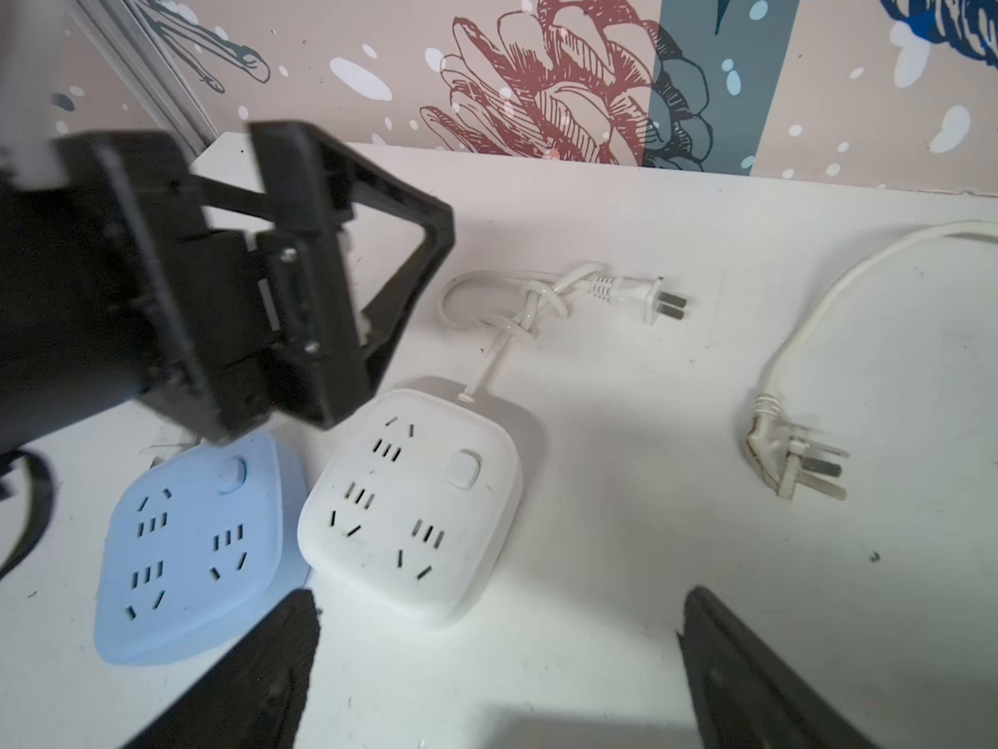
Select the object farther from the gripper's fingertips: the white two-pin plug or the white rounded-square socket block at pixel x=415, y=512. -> white two-pin plug
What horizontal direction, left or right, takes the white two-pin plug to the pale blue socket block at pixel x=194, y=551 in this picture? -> left
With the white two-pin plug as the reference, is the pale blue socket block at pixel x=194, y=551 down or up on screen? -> down
